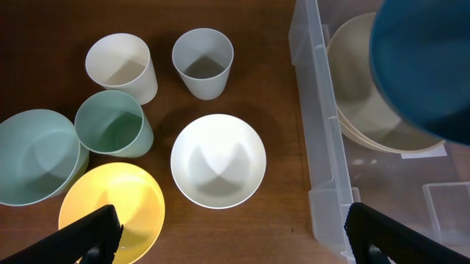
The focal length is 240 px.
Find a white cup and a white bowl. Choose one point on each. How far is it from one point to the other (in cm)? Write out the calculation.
White cup: pixel (118, 61), depth ~ 33.6 cm
White bowl: pixel (217, 152), depth ~ 34.8 cm
Gap across the image ~ 19.1 cm
Depth gap = 34.8 - 33.6 = 1.2 cm
Straight-line distance = sqrt(gap across the image**2 + depth gap**2) = sqrt(19.1**2 + 1.2**2) = 19.1 cm
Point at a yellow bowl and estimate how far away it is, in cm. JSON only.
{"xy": [118, 184], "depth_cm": 32.4}
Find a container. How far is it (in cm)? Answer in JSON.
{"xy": [356, 171], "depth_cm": 34.9}
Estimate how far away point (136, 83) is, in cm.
29.4
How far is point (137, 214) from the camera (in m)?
0.315
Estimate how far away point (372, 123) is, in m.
0.370
